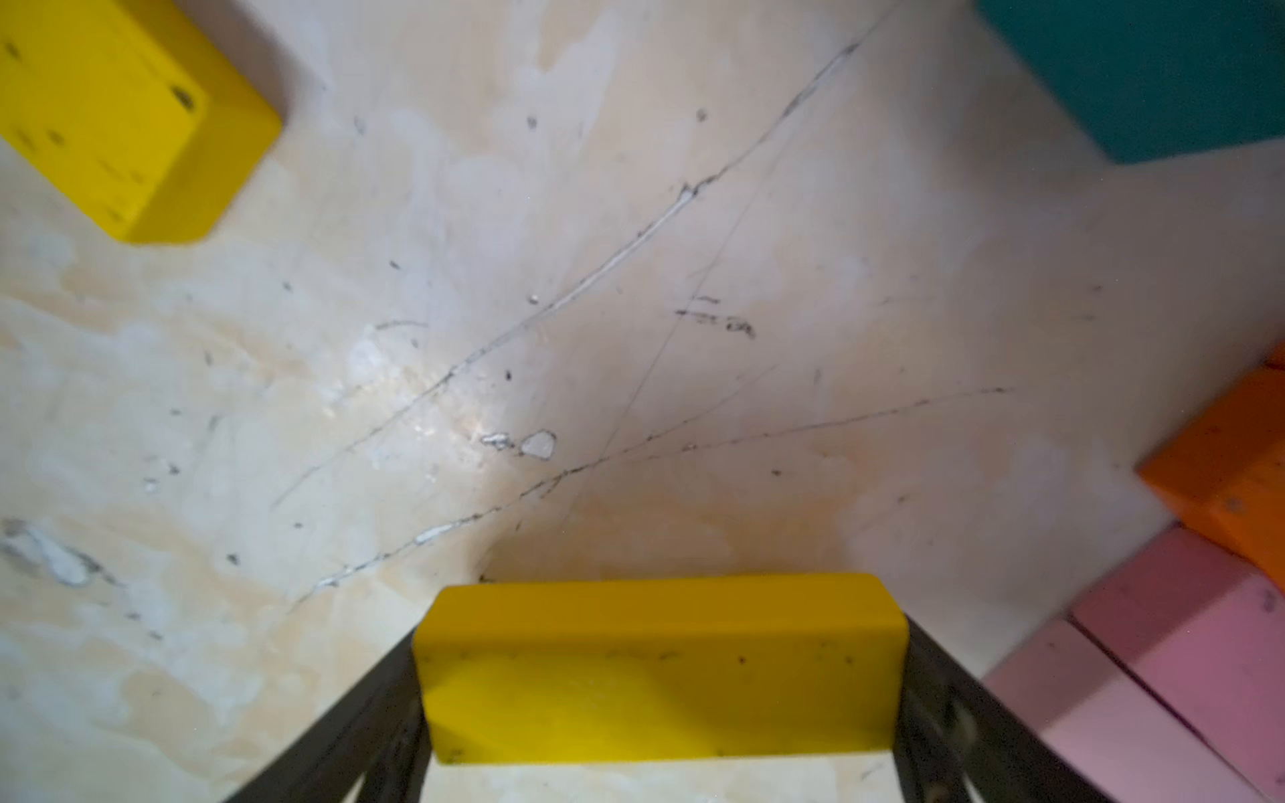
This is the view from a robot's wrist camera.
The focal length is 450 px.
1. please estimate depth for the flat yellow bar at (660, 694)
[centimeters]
8cm.
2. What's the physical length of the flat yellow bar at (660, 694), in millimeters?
89mm.
